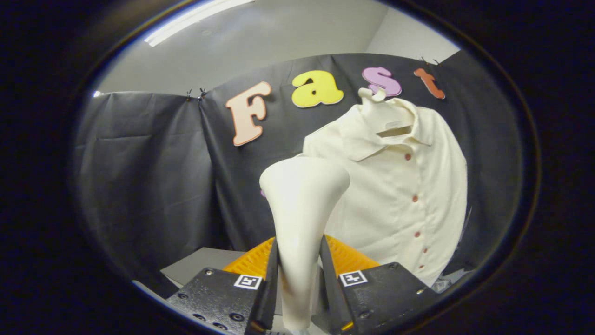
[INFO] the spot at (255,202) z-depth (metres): 0.668
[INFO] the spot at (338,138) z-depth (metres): 0.284
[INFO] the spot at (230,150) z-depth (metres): 0.658
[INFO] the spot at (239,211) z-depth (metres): 0.671
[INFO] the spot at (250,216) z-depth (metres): 0.673
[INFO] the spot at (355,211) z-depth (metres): 0.257
